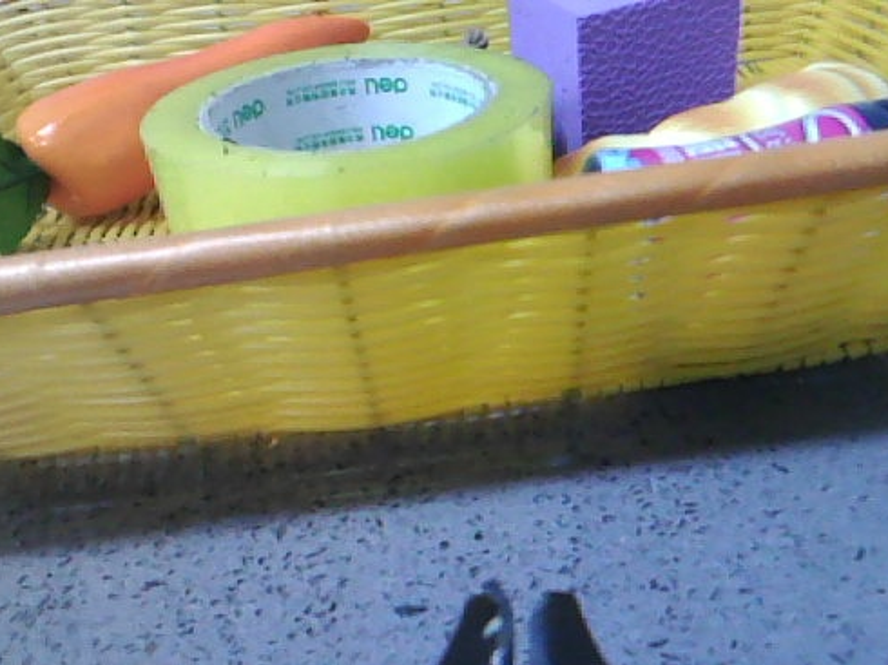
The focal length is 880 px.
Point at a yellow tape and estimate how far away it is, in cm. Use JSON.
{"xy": [292, 134], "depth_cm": 28.7}
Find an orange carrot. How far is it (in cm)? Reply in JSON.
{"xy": [78, 131], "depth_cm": 29.5}
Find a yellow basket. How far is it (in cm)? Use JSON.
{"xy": [118, 336], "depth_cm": 16.3}
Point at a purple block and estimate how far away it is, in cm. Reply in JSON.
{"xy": [626, 64], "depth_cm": 29.3}
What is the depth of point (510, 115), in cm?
23.6
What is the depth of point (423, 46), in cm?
28.6
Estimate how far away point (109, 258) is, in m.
0.15
